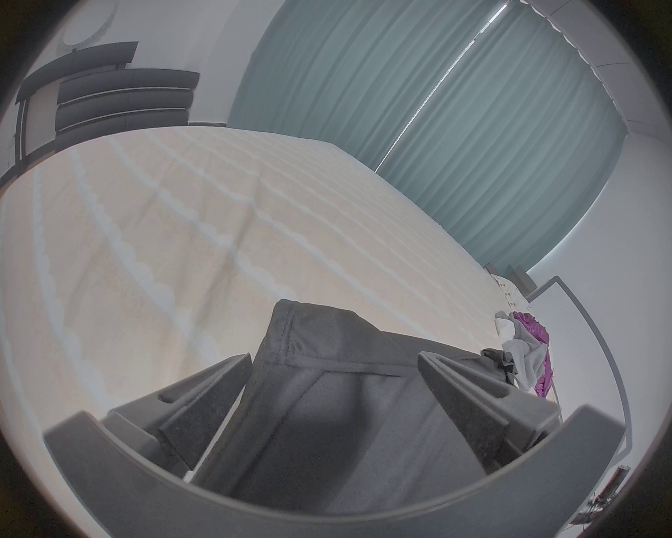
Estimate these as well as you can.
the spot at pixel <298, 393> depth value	0.102 meters
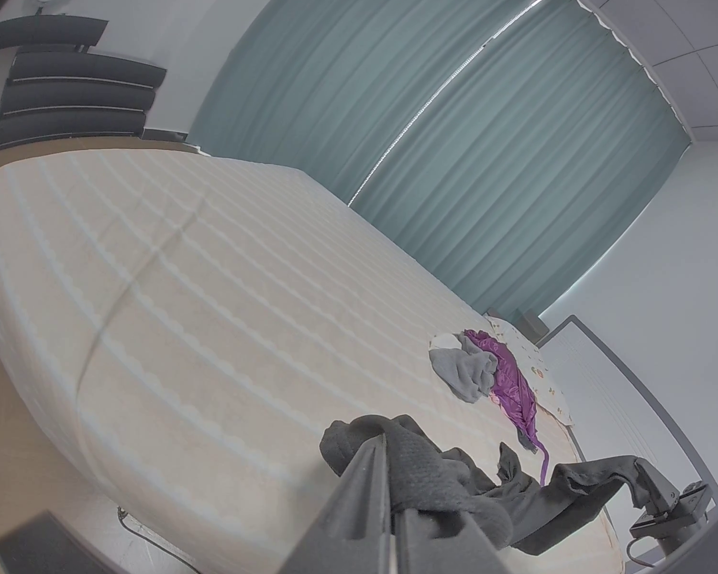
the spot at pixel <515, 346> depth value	1.125 meters
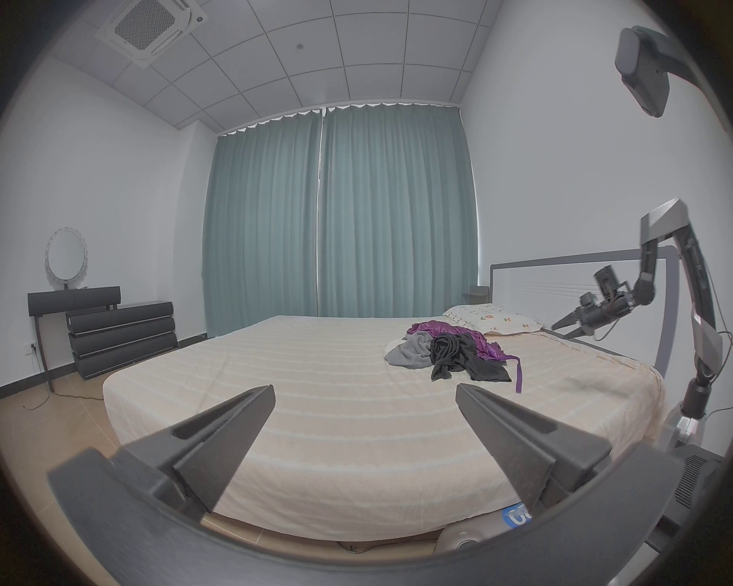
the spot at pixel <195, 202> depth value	1.888 meters
